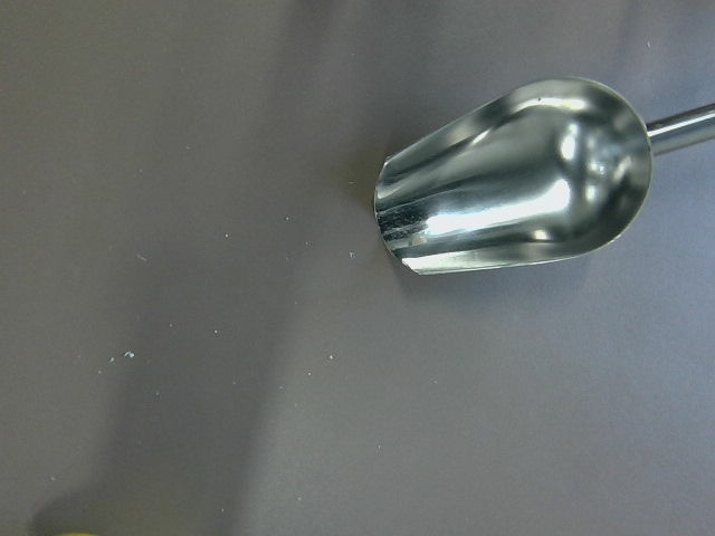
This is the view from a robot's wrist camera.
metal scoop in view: yes
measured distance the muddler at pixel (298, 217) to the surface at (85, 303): not visible
